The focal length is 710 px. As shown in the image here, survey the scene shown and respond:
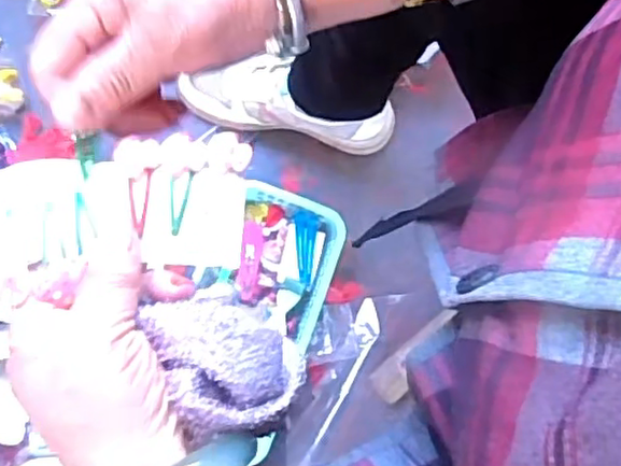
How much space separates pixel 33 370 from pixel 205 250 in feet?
0.272

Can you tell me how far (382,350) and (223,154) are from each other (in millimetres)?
497

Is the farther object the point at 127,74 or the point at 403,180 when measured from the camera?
the point at 403,180

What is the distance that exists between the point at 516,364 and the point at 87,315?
5.88 inches

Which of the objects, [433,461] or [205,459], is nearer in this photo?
[205,459]

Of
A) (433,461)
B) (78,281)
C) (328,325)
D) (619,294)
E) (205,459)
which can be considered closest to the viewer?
(619,294)

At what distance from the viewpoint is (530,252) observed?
240 millimetres

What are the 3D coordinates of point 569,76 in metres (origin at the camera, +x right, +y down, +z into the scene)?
(0.097, -0.059, 0.269)

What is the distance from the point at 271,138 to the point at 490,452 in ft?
2.004

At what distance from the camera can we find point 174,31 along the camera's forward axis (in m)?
0.278

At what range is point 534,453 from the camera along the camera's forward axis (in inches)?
8.23

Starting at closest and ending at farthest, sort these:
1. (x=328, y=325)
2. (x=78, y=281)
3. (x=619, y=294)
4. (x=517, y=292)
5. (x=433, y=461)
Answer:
(x=619, y=294)
(x=517, y=292)
(x=78, y=281)
(x=433, y=461)
(x=328, y=325)

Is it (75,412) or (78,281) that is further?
(78,281)

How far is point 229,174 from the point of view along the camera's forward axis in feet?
0.997

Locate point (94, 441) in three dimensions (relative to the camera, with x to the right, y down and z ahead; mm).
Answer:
(-75, 71, 244)

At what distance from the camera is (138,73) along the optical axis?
0.922 ft

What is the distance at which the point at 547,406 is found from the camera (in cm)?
21.4

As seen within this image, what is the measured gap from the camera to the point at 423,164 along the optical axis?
83.0 cm

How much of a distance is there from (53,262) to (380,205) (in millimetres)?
570

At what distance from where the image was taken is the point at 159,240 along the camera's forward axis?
0.297 metres

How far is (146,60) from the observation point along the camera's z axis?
280 mm

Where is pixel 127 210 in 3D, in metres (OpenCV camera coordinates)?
(-0.077, -0.009, 0.292)

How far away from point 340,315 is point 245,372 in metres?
0.507
